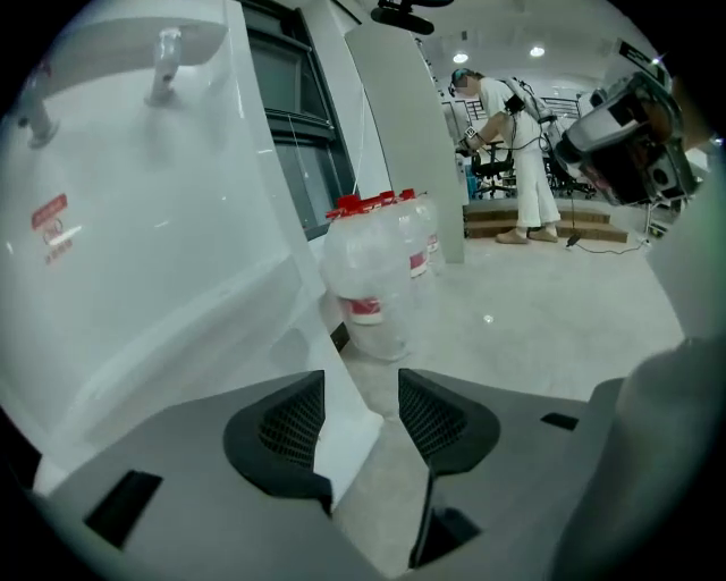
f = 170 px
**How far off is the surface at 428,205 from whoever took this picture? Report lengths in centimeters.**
It's 91.2 centimeters away.

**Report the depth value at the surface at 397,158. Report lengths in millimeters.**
It's 967 millimeters away.

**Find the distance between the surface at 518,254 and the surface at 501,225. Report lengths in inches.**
Estimated: 24.7 inches.

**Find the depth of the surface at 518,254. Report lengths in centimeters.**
I'd say 100.1 centimeters.

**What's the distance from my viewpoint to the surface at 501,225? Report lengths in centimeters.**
It's roughly 141.0 centimeters from the lens.

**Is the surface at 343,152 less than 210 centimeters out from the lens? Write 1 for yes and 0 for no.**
1

